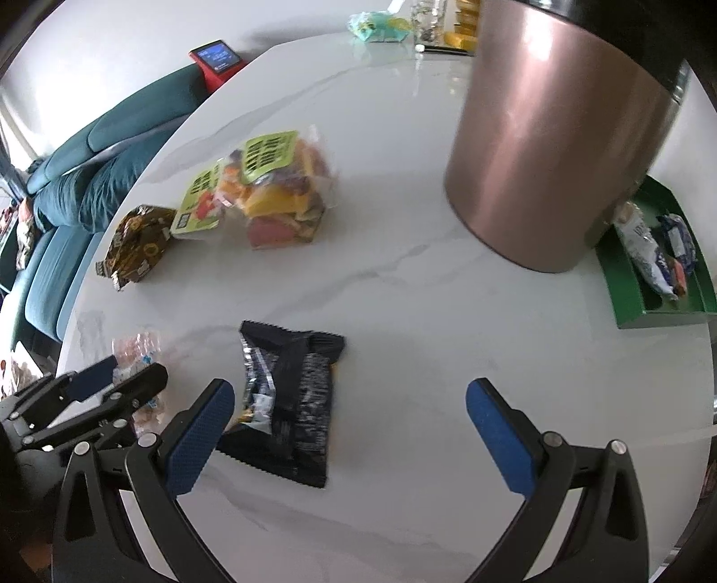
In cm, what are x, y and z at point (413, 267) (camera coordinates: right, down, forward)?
(4.1, -2.1, 17.8)

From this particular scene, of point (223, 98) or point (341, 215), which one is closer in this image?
point (341, 215)

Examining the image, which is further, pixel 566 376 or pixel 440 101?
pixel 440 101

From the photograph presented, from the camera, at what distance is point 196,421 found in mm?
75

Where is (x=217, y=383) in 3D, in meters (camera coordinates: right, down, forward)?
(-0.054, 0.034, 0.098)

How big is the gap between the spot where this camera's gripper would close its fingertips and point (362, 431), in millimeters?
38

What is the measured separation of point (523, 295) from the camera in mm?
164

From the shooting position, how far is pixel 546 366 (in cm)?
14.3

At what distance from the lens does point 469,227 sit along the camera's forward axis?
18.5cm

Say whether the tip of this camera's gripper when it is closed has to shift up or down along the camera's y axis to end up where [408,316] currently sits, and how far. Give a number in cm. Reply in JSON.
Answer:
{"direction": "up", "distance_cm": 2.6}

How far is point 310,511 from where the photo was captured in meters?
0.121

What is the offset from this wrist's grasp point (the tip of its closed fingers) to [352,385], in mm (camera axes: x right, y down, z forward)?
(0, 11, 21)

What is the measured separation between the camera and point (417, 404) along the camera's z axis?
0.470ft

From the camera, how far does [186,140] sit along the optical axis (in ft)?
0.936

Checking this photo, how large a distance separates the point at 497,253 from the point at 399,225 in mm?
74

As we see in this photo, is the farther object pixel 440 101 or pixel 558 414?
pixel 440 101

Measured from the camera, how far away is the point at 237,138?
265 mm

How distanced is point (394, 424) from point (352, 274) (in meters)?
0.097

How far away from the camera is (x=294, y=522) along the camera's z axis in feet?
0.386

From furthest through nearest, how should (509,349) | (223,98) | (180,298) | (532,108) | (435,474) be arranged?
(223,98)
(180,298)
(509,349)
(435,474)
(532,108)

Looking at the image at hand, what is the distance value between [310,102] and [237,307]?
11.17 inches

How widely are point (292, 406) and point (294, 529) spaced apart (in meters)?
0.081

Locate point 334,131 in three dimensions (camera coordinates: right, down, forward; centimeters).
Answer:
(-1.7, -17.5, 25.0)

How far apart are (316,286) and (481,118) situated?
149mm

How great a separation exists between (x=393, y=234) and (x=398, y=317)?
0.062 metres

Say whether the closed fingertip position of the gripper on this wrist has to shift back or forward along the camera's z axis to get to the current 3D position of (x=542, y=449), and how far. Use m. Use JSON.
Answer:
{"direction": "back", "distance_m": 0.072}

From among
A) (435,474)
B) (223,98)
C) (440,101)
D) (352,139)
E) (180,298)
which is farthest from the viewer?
(223,98)
